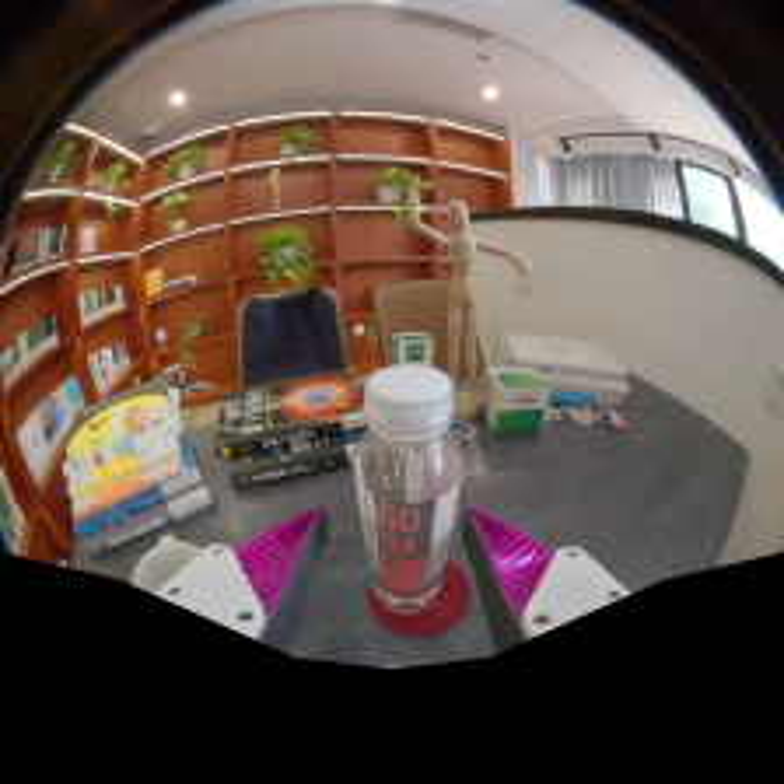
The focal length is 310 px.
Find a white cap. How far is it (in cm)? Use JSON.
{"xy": [400, 400], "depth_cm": 11.8}
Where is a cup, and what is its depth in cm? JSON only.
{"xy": [166, 565], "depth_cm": 14.3}
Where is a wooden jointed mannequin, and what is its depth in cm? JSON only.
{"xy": [460, 246], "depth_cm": 37.2}
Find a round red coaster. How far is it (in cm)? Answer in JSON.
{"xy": [453, 600], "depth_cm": 20.6}
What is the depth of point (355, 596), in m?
0.215
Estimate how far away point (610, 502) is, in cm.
27.8
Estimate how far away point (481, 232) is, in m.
1.096
